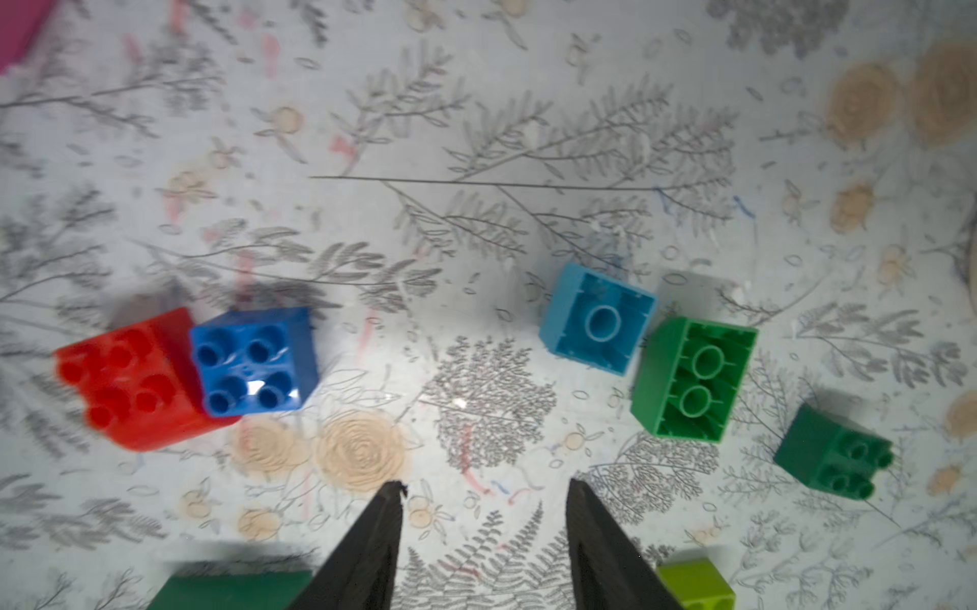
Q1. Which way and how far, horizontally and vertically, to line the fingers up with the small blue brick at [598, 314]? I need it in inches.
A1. 1.7 right, 1.0 up

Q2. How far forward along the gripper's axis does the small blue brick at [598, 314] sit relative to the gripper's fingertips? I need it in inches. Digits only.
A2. 2.1

